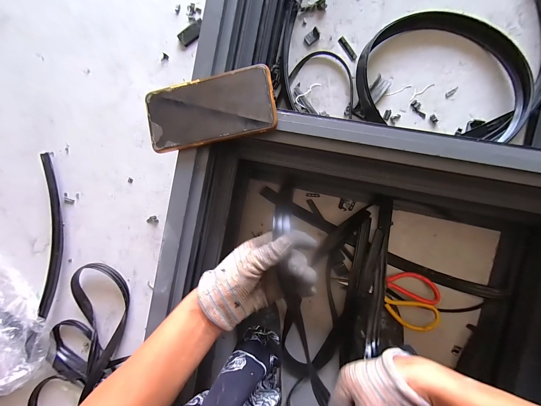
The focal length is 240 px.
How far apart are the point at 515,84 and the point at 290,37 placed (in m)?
0.43

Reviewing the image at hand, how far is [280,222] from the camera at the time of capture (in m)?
0.31

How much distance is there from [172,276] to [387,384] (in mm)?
291

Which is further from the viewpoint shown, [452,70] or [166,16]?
[166,16]

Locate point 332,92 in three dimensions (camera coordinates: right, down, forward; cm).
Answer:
(12.9, -23.1, 49.5)

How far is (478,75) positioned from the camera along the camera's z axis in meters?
0.46

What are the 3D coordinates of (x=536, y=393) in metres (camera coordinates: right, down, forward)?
(0.406, 0.291, 0.363)

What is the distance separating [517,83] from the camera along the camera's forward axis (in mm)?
426

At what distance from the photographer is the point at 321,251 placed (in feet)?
1.65

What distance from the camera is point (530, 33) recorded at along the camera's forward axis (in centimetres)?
44.8

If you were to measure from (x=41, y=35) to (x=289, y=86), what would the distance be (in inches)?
25.67

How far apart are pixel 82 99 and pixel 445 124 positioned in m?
0.82

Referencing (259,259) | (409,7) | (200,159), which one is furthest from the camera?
(409,7)

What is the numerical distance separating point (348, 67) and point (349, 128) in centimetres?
29.6

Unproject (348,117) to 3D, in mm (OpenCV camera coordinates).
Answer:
(162, -177, 490)

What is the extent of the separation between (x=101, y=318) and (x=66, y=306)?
12.5 cm

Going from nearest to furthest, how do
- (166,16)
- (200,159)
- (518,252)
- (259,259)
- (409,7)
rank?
1. (259,259)
2. (200,159)
3. (518,252)
4. (409,7)
5. (166,16)

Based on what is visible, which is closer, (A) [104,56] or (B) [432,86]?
(B) [432,86]

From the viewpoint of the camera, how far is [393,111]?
479 mm

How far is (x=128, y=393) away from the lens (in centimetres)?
22.7

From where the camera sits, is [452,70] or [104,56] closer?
[452,70]

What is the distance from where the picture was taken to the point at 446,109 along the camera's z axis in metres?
0.47

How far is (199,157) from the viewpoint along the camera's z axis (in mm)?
304
